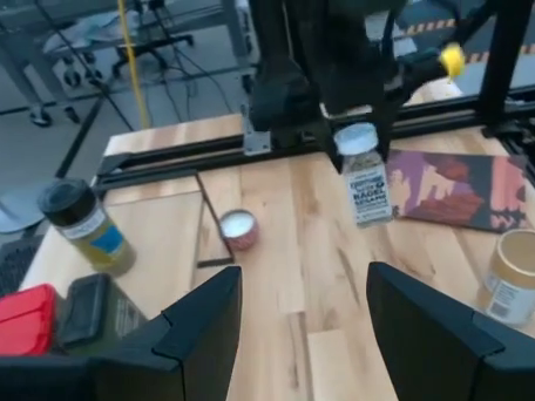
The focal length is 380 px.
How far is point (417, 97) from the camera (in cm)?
79.1
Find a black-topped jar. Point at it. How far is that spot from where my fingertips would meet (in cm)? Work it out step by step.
Where the fingertips would meet: pixel (310, 281), depth ≈ 11.0 cm
Black-topped jar: pixel (69, 204), depth ≈ 32.6 cm
Forward = object depth − fingertip depth = 32.6 − 11.0 = 21.6 cm
Right of the fingertips ≈ -18.7 cm
Down from the fingertips ≈ -2.8 cm
Straight-line distance = √(forward² + right² + down²) = √(21.6² + (-18.7)² + (-2.8)²) = 28.7 cm
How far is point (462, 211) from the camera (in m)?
0.56
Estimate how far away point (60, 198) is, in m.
0.33
